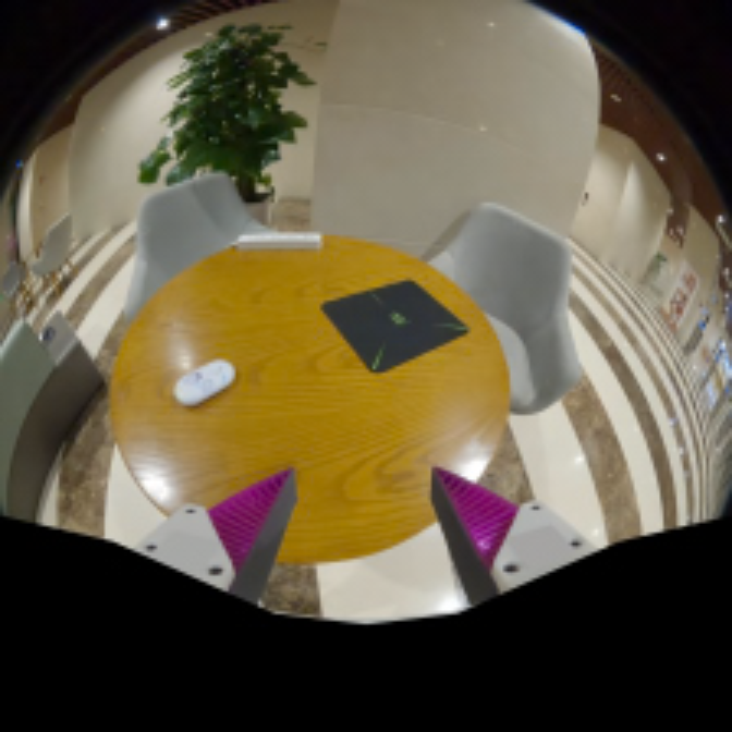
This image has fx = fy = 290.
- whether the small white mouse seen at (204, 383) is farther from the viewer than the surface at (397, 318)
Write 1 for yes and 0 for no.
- 0
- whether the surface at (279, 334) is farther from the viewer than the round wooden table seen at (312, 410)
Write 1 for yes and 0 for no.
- 1
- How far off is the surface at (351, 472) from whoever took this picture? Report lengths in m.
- Its depth is about 0.354 m.
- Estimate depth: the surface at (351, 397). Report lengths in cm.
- Somewhere near 43.2 cm.
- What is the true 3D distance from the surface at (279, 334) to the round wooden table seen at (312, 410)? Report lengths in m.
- Straight line: 0.168 m.
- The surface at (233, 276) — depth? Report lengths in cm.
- It's about 60.4 cm away.
